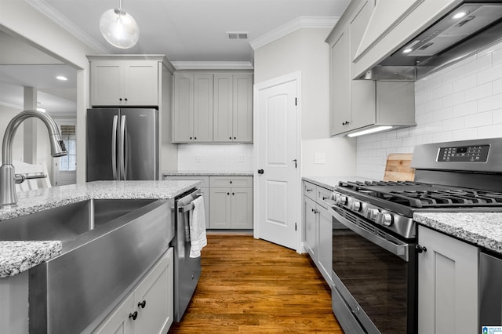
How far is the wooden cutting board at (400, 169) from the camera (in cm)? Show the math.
Endpoints: (384, 169), (414, 169)
Physical size ≈ 25.2 cm
Size in pixels = 414 - 384 = 30 px
Focal length ≈ 250 px
Depth = focal length · physical size / size in pixels = 250 · 25.2 / 30 = 210.0 cm
